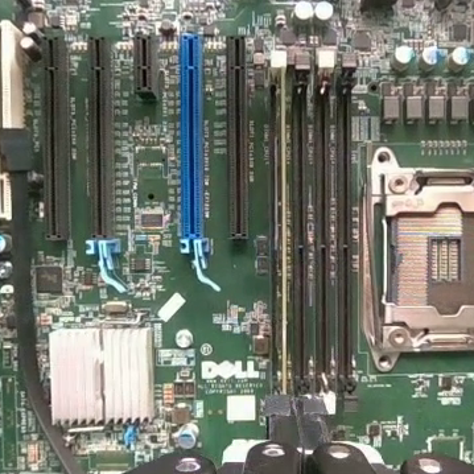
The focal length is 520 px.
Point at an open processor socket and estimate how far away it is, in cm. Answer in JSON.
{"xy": [444, 250], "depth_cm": 24.0}
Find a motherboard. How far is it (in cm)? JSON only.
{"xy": [227, 324], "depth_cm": 24.1}
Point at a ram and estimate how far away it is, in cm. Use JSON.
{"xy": [281, 230], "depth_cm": 23.5}
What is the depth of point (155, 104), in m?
0.238
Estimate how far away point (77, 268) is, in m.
0.239
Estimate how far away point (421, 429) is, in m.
0.244
